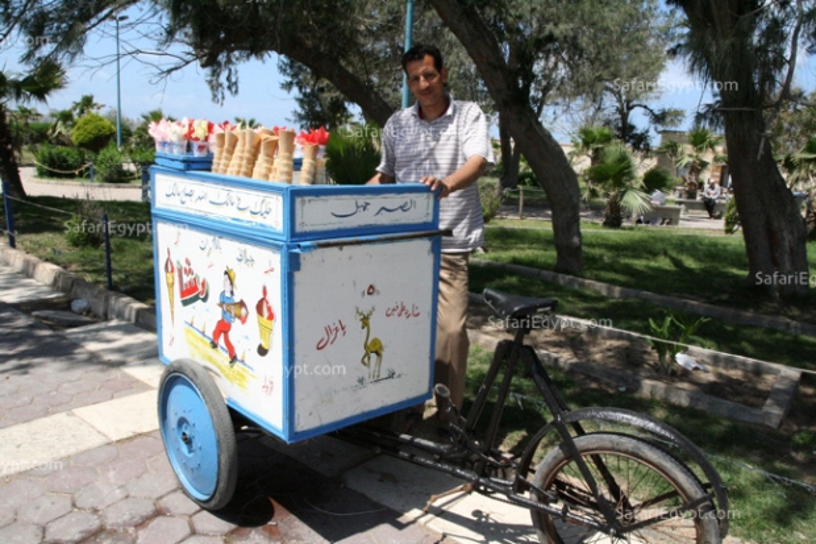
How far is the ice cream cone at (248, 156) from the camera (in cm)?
297.1
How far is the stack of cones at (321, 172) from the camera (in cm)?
293.8
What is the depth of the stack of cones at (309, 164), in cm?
285.9
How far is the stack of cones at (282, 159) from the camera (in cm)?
281.6
